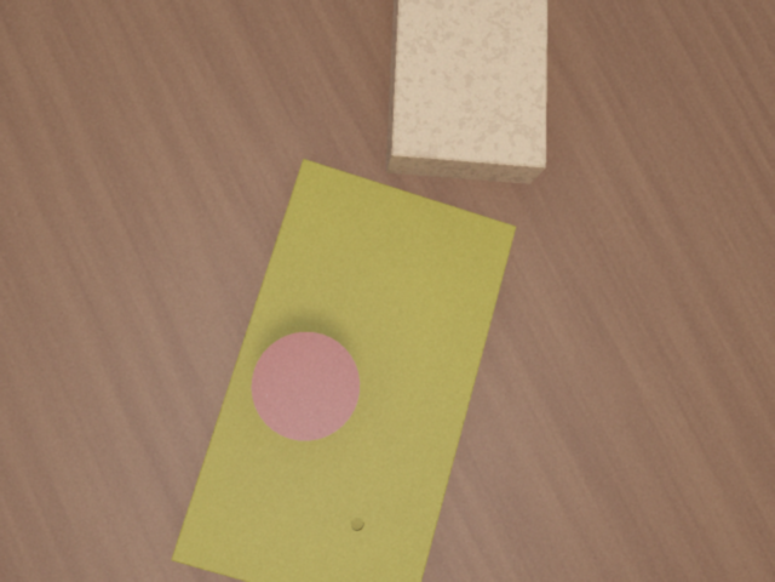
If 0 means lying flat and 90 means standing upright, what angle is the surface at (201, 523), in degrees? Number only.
0
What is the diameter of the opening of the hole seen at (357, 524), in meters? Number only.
0.006
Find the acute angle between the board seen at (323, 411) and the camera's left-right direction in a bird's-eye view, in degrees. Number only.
74
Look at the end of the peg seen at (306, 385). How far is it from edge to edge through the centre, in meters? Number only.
0.042
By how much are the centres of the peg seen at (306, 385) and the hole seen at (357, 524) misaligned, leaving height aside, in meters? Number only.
0.063
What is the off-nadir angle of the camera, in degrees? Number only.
11
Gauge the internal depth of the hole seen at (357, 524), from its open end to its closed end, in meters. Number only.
0.003
